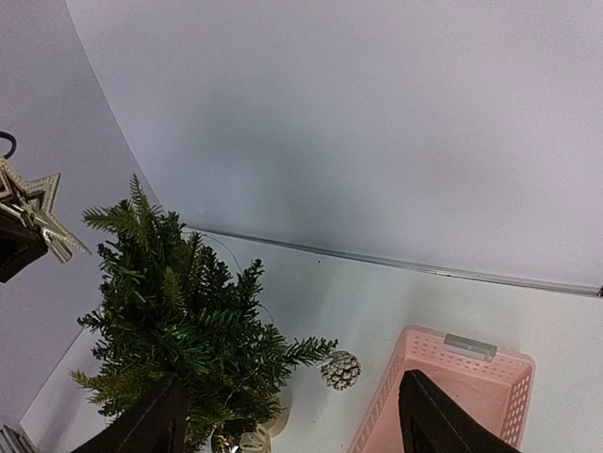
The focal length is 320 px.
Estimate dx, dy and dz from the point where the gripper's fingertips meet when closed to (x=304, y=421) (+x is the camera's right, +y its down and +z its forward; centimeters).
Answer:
(1.6, 24.8, 34.9)

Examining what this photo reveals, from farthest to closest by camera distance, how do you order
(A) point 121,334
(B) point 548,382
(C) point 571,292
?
(C) point 571,292 > (B) point 548,382 > (A) point 121,334

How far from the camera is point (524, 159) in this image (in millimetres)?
393

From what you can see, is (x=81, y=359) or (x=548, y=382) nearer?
(x=548, y=382)

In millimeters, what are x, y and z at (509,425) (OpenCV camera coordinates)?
(300, 276, 326)

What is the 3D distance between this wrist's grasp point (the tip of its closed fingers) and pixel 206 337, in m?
0.16

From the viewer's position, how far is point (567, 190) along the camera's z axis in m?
0.38

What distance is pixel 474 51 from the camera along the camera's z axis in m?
0.33

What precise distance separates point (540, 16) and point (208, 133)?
0.60m

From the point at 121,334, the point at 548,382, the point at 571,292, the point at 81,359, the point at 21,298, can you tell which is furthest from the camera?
the point at 81,359

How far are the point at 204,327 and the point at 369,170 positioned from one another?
0.39 meters

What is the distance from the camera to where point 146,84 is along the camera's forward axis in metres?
0.58

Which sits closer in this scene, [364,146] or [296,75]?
[296,75]

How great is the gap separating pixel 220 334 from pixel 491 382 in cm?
43.5

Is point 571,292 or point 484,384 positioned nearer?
point 484,384

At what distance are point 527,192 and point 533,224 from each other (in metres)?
0.07

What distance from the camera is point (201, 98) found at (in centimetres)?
56.1

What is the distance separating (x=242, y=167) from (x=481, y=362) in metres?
0.56

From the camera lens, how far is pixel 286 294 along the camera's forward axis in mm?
633

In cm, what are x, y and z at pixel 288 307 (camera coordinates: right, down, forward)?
(-1.1, 15.3, 61.2)

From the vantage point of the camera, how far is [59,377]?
0.57 m

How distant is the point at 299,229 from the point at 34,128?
0.63 meters

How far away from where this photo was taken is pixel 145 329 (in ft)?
0.79

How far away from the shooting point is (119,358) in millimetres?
251

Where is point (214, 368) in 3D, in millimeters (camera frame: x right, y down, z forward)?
(-60, 105, 223)

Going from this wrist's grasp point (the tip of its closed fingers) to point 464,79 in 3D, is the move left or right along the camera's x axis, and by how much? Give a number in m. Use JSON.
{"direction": "right", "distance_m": 0.227}

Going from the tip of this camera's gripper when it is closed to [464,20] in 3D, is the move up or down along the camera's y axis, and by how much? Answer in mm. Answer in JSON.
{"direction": "up", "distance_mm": 308}
